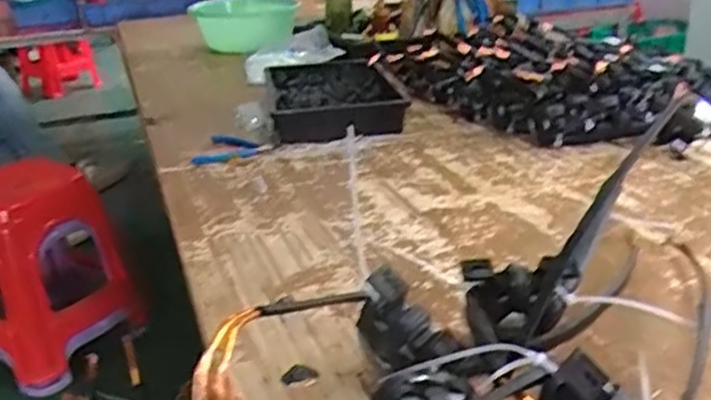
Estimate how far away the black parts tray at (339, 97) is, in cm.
137.6
